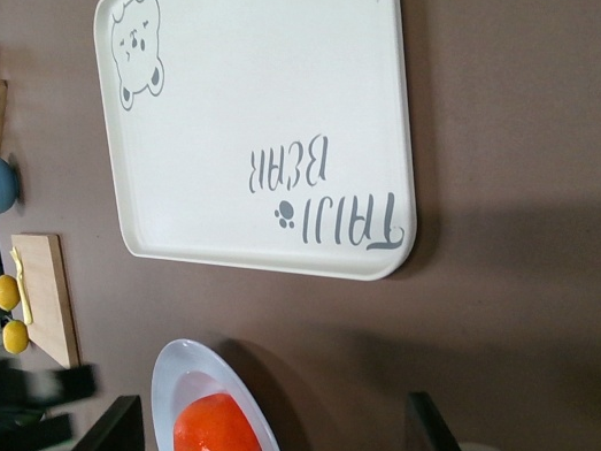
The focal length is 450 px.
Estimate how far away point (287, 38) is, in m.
0.279
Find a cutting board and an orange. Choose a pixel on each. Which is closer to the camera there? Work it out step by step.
Cutting board: at (45, 282), depth: about 80.8 cm
Orange: at (216, 443), depth: about 34.5 cm
Compare the depths: 34.5 < 80.8
Closer: orange
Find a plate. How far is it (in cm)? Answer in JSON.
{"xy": [191, 373], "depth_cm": 40.0}
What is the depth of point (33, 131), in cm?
76.6
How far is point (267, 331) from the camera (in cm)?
34.9
